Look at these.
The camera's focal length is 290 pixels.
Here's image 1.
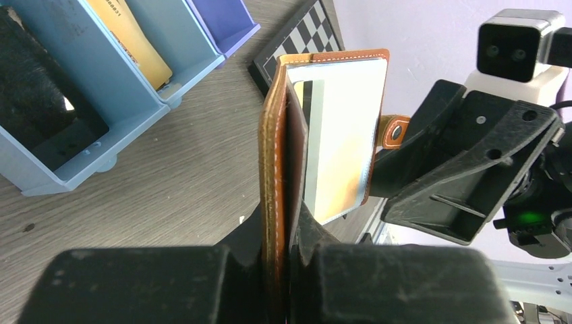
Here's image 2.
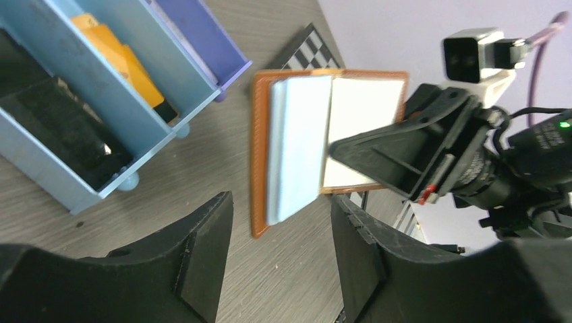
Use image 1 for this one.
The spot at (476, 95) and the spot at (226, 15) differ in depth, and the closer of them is the spot at (476, 95).
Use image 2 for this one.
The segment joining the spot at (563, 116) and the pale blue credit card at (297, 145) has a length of 23.4 centimetres.
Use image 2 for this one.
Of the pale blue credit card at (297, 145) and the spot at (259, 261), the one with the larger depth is the spot at (259, 261).
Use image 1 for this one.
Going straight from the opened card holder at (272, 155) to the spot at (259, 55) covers 33.5 centimetres.
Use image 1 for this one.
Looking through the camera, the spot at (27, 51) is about 16.8 centimetres away.
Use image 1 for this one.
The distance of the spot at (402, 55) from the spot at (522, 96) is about 53.8 centimetres.
